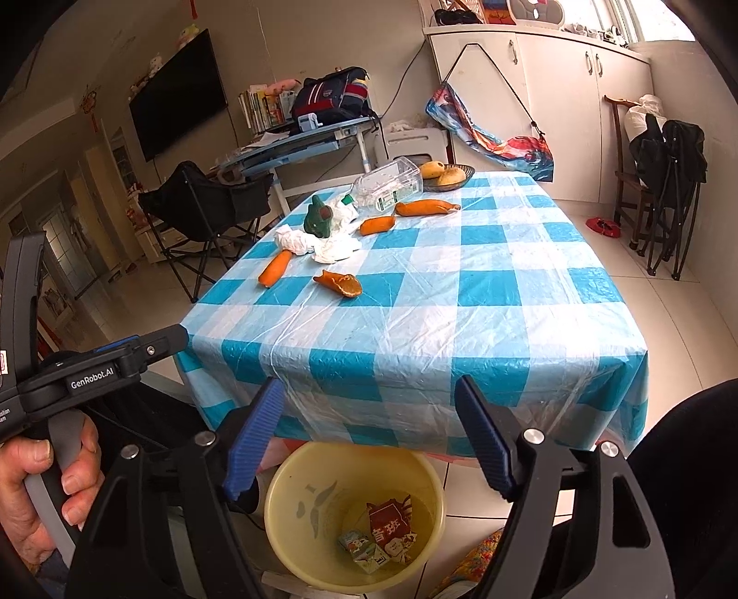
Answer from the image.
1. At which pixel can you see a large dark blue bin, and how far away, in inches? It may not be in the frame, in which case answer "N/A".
N/A
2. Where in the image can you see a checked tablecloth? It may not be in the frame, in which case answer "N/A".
<461, 295>
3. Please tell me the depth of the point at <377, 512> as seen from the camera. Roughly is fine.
17 inches
